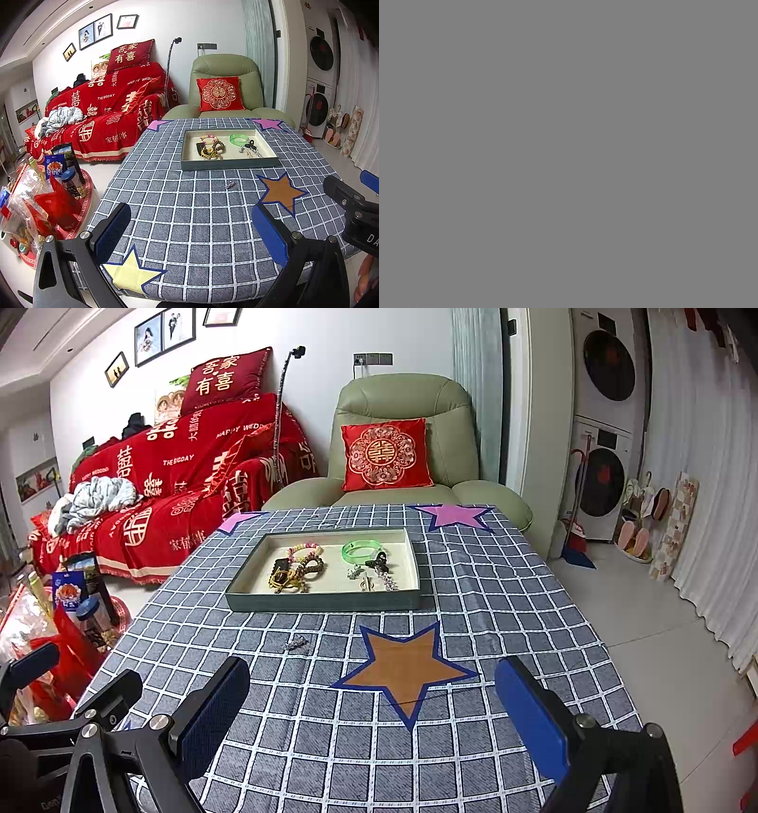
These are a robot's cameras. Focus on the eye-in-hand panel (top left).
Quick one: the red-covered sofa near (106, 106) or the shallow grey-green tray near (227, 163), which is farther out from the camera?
The farther one is the red-covered sofa.
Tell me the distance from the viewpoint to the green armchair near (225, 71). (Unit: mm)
Depth: 1278 millimeters.
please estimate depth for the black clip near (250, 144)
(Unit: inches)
18.6 inches, roughly.
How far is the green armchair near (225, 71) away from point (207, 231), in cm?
My estimate is 151.5 centimeters.
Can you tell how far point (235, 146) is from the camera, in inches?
The depth is 19.6 inches.
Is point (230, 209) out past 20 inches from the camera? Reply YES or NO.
NO
